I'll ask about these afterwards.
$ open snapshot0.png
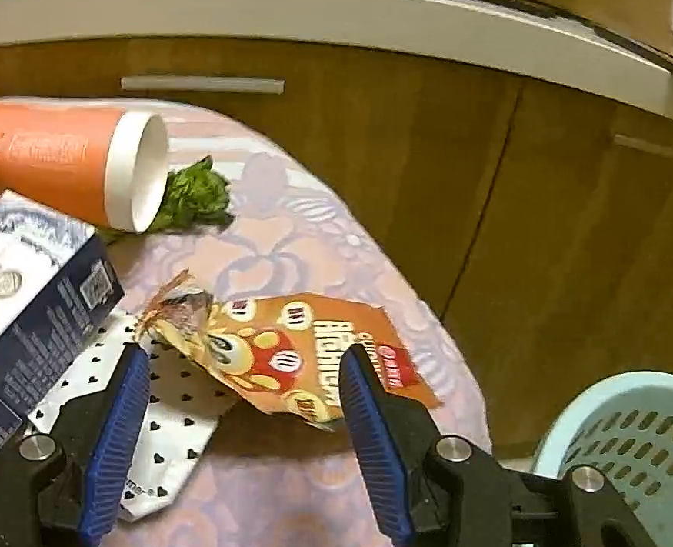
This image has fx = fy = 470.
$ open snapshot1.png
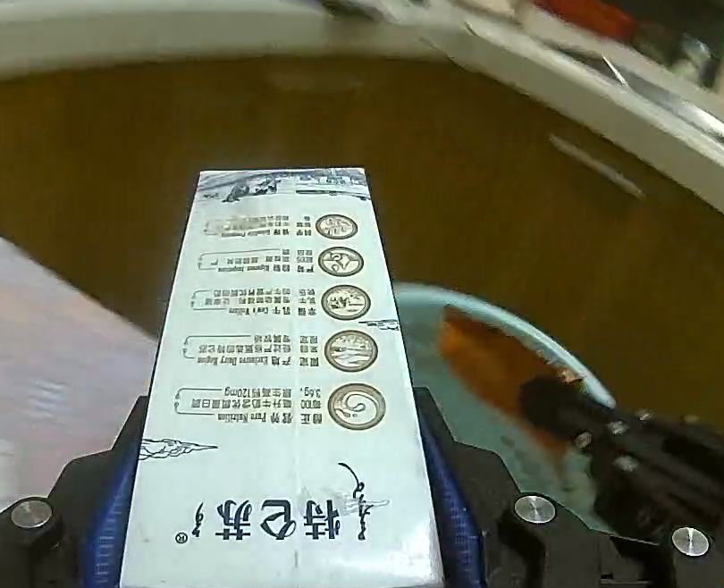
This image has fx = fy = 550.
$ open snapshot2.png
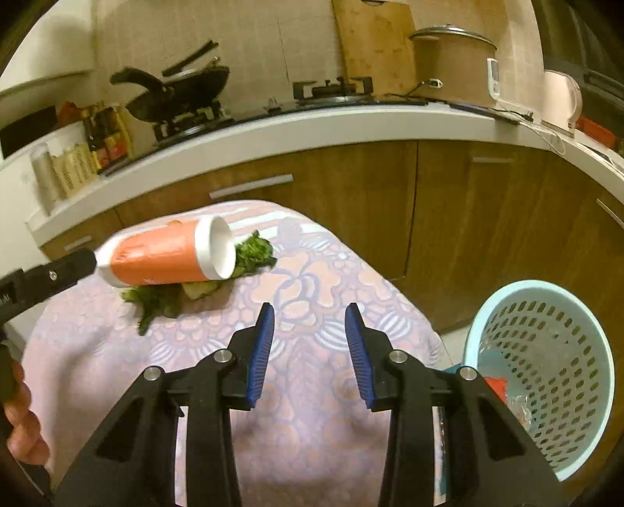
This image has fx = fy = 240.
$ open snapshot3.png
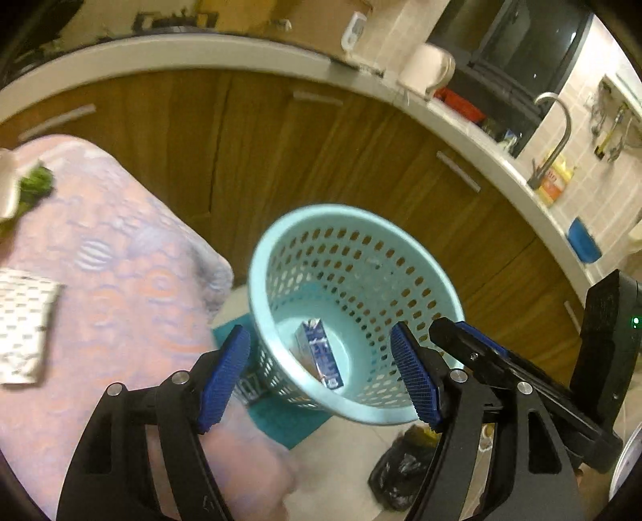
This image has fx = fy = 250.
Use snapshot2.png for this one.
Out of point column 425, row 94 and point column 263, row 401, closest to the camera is point column 263, row 401.
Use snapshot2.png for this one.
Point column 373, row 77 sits 67 cm from the camera.
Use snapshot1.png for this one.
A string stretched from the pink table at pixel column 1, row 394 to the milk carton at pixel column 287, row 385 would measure 17 cm.
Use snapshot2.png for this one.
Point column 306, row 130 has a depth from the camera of 33 cm.
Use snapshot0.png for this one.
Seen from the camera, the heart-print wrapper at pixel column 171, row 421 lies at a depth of 14 cm.
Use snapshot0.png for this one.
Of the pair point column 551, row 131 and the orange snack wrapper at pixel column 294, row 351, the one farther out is point column 551, row 131.
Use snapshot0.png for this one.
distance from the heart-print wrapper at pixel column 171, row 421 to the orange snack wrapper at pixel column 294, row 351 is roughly 5 cm
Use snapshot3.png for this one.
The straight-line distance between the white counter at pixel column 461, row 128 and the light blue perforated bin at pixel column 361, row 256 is 43 cm.
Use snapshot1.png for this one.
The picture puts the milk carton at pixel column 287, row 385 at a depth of 11 cm.
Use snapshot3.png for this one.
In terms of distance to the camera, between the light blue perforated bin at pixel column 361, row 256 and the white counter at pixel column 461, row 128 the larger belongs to the white counter.
